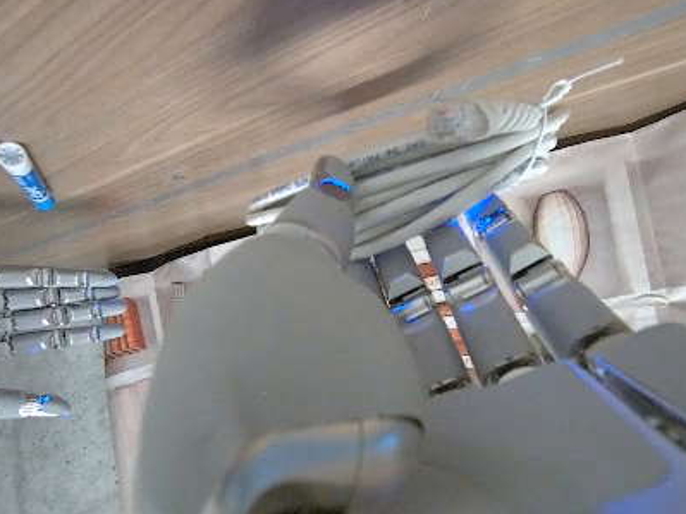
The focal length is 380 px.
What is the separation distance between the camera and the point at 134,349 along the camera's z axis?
2.582 ft

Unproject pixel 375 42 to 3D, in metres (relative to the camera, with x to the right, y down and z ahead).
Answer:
(0.020, -0.121, 0.248)

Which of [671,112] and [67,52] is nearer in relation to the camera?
[67,52]

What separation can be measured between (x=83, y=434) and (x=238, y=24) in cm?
98.9

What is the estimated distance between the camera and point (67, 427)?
84.6 cm

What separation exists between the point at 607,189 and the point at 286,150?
0.388 meters

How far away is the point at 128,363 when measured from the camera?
0.784 m

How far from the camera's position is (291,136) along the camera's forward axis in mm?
359

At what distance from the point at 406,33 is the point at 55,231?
53.9 centimetres

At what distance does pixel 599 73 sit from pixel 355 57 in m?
0.222

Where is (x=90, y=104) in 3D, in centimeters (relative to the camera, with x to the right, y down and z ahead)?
(-16.7, -9.2, 26.5)

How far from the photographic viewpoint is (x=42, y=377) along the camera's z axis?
2.708 feet

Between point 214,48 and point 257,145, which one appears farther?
point 257,145

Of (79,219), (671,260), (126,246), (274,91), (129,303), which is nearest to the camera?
(274,91)

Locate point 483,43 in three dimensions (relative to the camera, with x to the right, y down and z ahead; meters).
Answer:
(0.095, -0.130, 0.267)

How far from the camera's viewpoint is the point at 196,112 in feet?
0.972

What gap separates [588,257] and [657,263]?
0.073 metres

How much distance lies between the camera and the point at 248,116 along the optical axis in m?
0.310

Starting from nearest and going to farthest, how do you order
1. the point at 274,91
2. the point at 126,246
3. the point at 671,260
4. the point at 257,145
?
the point at 274,91 → the point at 257,145 → the point at 671,260 → the point at 126,246

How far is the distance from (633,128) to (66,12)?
1.836ft

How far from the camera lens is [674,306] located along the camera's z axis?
436 millimetres

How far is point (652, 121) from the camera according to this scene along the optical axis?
0.456 meters

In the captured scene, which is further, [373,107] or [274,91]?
[373,107]
